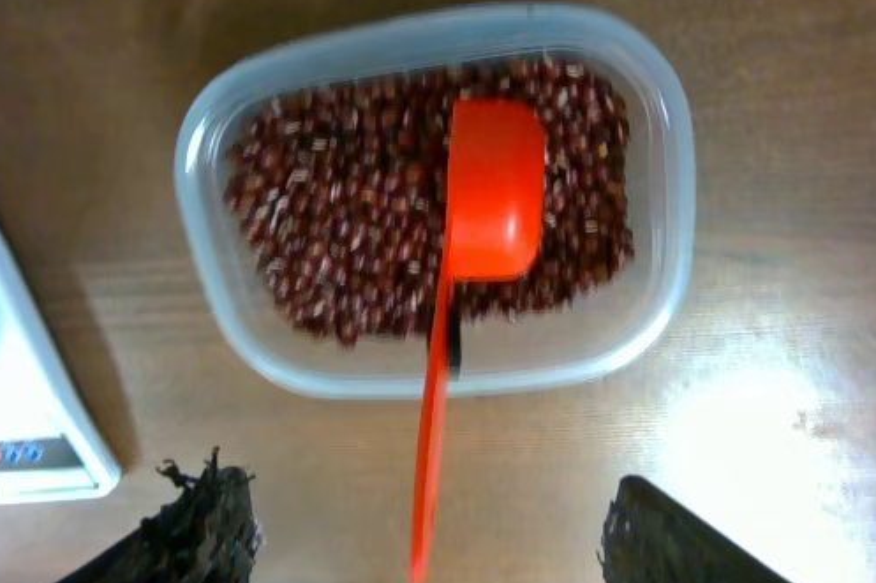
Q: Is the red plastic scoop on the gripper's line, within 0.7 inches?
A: no
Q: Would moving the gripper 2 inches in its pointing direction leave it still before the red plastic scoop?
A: yes
